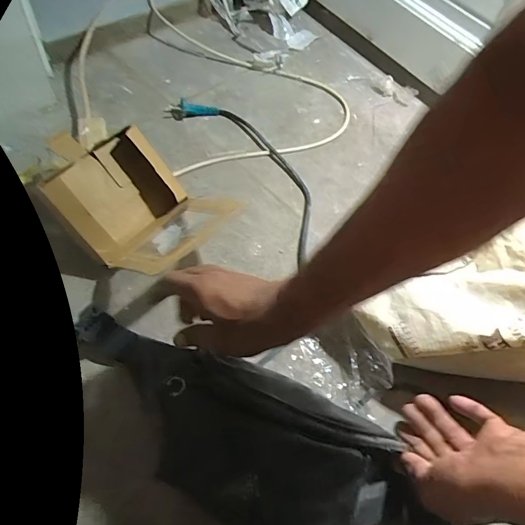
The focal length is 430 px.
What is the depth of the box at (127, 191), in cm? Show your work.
Edge pixels: (50, 141), (195, 251)
True size ≈ 25.5 cm
Apparent size = sqrt((195 - 50)^2 + (251 - 141)^2) = 182 px
Depth = focal length * true size / apparent size = 430 * 25.5 / 182 = 60.2 cm
